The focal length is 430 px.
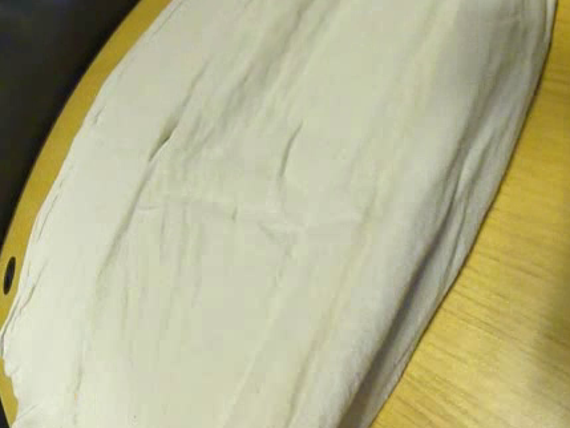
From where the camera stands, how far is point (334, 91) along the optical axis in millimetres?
176

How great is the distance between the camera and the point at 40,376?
296 mm

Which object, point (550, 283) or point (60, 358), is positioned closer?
point (550, 283)

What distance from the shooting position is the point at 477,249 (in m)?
0.116

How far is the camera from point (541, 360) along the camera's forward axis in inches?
3.58

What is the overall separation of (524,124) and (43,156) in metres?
0.610

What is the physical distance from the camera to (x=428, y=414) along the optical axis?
104mm

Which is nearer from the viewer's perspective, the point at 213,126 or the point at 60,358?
the point at 213,126

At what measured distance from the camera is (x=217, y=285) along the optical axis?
0.176m

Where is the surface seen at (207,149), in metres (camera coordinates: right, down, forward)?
(-0.039, -0.040, 0.220)

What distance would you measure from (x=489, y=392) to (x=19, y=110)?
0.688 metres

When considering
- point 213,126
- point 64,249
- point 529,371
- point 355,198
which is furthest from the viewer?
point 64,249

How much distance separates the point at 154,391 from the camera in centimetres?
17.9

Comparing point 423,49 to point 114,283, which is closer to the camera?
point 423,49

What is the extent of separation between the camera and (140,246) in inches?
9.11

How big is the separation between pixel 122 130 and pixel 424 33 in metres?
0.253

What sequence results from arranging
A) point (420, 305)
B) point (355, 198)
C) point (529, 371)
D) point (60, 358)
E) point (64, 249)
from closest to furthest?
point (529, 371)
point (420, 305)
point (355, 198)
point (60, 358)
point (64, 249)

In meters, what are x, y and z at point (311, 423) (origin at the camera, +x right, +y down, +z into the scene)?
(0.008, 0.072, 0.115)

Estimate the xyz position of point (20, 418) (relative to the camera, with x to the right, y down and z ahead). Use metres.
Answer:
(-0.250, 0.193, 0.294)

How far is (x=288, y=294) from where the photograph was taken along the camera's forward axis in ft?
0.483

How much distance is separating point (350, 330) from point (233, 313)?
60 millimetres

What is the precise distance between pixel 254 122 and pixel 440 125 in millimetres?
98

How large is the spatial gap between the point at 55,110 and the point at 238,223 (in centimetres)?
56.7
